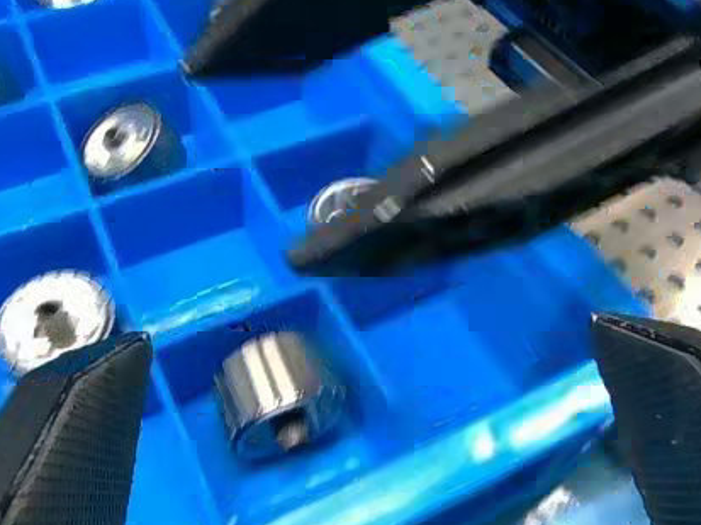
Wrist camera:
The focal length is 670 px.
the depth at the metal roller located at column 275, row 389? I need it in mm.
197

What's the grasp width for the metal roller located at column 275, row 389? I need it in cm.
3.7

